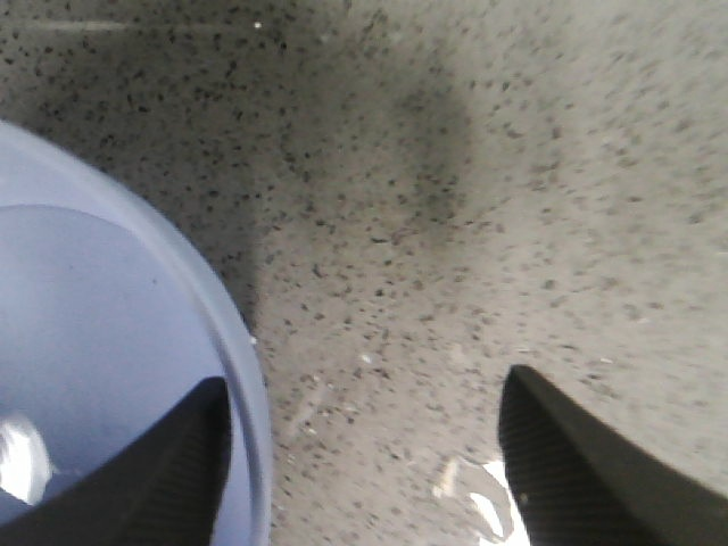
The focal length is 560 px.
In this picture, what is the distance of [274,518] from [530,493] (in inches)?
4.15

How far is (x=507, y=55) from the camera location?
0.166 metres

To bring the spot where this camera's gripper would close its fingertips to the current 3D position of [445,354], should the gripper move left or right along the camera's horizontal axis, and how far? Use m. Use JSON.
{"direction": "right", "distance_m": 0.023}

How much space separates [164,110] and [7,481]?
0.120 metres

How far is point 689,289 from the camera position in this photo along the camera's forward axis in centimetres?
17.0

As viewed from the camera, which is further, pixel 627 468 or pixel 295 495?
pixel 295 495

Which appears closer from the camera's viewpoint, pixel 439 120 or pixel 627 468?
pixel 627 468

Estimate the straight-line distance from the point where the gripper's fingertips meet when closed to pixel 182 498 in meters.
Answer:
0.043

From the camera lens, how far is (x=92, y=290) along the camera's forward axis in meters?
0.159

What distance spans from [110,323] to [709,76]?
0.189 m

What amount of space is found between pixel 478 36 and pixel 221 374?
0.124 metres

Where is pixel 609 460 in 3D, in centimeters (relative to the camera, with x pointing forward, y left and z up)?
(7.9, -3.4, -2.8)

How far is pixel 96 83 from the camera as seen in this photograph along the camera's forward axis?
16.6 centimetres

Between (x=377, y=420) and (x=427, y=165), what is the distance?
3.17 inches

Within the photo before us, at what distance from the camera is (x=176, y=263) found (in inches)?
5.60

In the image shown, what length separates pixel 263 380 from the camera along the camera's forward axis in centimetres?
17.4

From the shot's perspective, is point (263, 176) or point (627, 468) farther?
point (263, 176)

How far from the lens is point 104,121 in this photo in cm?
16.6

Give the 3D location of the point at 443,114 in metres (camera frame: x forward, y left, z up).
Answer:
(0.168, -0.022, 0.044)

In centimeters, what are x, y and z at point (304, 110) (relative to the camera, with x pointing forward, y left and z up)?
(16.8, 1.9, 4.5)

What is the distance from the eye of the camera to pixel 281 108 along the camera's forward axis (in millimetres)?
168

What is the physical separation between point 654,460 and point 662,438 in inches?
4.30

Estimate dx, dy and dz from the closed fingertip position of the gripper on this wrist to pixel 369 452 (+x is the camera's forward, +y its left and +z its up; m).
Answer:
(0.058, 0.000, -0.028)

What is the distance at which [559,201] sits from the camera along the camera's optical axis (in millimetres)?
169

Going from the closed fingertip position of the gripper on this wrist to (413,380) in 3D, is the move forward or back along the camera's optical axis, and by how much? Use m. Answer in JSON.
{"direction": "forward", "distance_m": 0.056}
